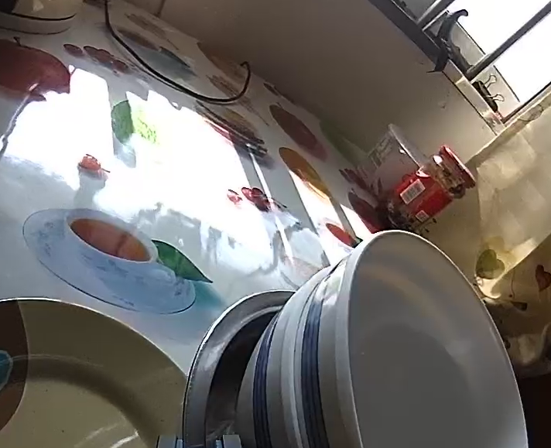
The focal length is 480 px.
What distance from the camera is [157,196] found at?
0.326 metres

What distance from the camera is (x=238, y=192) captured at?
40.6cm

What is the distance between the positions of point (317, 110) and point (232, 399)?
2.237ft

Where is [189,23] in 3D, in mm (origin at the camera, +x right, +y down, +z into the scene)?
(-107, -288, 626)

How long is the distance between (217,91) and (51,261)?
1.180 feet

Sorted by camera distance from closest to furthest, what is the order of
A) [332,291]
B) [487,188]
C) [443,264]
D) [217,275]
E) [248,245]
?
[332,291] < [443,264] < [217,275] < [248,245] < [487,188]

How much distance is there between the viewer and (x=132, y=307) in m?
0.245

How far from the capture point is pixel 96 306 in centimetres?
22.9

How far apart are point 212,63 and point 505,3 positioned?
56.1 cm

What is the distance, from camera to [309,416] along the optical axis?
9.2cm

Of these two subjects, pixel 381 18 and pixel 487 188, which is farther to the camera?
pixel 487 188

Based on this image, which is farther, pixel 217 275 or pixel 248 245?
pixel 248 245

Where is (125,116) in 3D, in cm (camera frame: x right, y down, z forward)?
(-11.7, -9.1, 36.7)

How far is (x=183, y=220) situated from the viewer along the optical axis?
327mm

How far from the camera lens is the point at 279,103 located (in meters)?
0.663

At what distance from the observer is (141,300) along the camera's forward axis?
25.3 centimetres

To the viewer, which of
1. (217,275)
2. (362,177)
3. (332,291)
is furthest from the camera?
(362,177)

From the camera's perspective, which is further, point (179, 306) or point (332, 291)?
point (179, 306)

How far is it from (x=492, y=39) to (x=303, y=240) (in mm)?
609

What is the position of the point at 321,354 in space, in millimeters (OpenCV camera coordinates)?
(10, 27, 97)

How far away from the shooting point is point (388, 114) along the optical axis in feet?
2.571

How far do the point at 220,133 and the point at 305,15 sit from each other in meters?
0.308

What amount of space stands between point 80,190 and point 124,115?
0.368 feet
